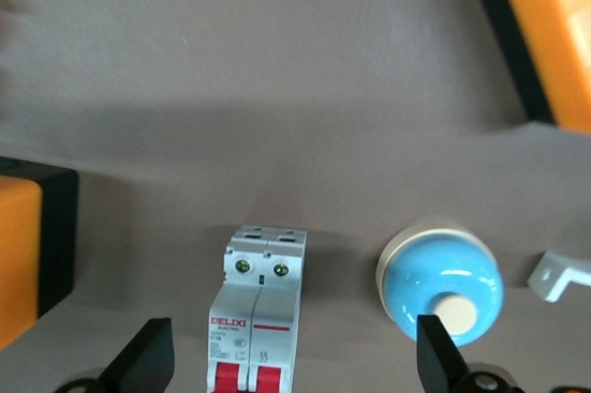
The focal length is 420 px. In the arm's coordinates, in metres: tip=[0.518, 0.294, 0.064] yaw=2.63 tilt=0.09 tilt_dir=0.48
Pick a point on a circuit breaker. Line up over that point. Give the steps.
Circuit breaker: at (256, 317)
Spot straight below the gripper: (298, 302)
Error right in the image ≈ -0.016 m
Error up in the image ≈ -0.002 m
Image right, in the arm's axes = (cos(yaw), sin(yaw)) = (cos(2.63), sin(2.63)) = (-0.872, 0.490)
Image up, in the arm's axes = (-sin(yaw), cos(yaw)) = (-0.490, -0.872)
Move = error right × image right + error up × image up = -0.016 × (-0.872, 0.490) + (-0.002) × (-0.490, -0.872) = (0.015, -0.006) m
New position = tip + move = (0.518, 0.294) + (0.015, -0.006) = (0.533, 0.288) m
Distance to move = √(0.015² + (-0.006)²) = 0.016 m
Lined up already (within 0.02 m)? 0.016 < 0.02, so yes
